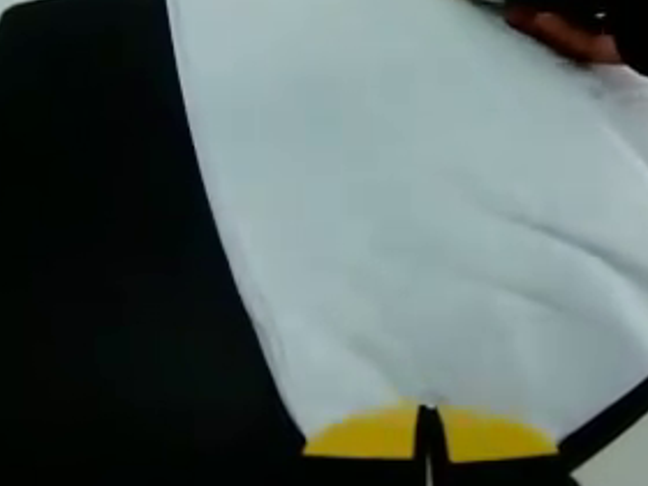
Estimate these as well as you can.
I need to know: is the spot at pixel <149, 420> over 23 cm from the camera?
No
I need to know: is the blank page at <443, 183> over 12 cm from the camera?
Yes
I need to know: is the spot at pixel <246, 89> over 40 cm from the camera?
No
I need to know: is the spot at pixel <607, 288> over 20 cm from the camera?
No
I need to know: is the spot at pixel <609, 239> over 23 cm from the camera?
No
